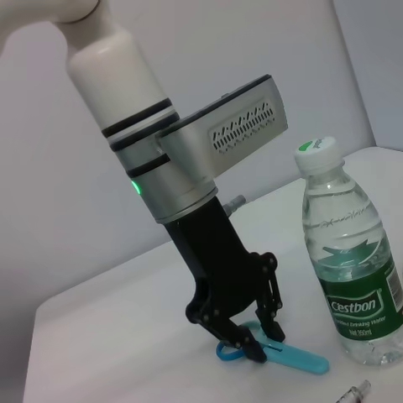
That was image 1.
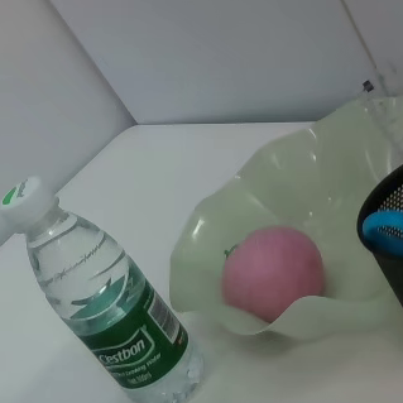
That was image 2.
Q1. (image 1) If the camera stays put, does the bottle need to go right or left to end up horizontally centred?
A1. Left.

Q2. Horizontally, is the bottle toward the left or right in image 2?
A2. Left.

